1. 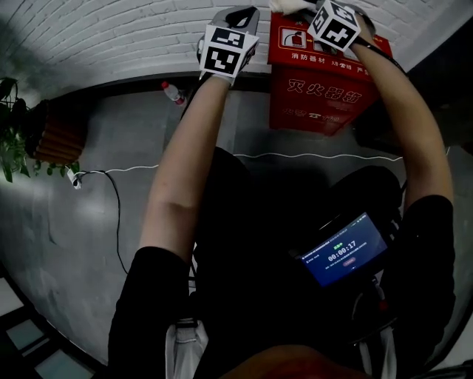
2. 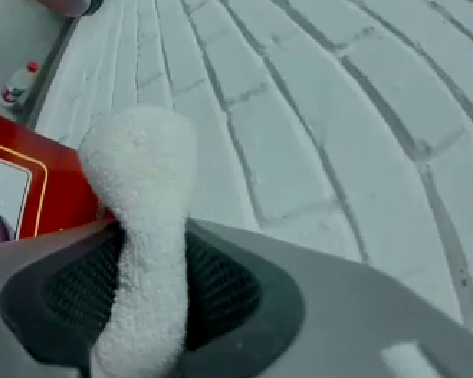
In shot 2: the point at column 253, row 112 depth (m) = 0.21
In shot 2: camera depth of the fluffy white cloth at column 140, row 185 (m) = 0.09
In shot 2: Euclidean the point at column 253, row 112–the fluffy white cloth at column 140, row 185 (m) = 0.15
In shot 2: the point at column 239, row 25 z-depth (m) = 0.24
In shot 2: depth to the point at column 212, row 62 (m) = 0.25
